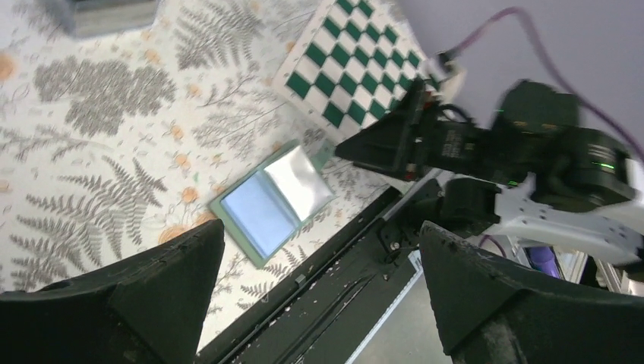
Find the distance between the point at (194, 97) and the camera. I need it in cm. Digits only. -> 41.0
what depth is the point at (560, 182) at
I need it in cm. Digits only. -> 32.3
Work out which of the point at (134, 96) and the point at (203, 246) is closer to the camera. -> point at (203, 246)
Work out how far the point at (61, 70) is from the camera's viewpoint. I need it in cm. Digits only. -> 33.5
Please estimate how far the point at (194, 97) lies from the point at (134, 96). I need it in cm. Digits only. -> 6.8
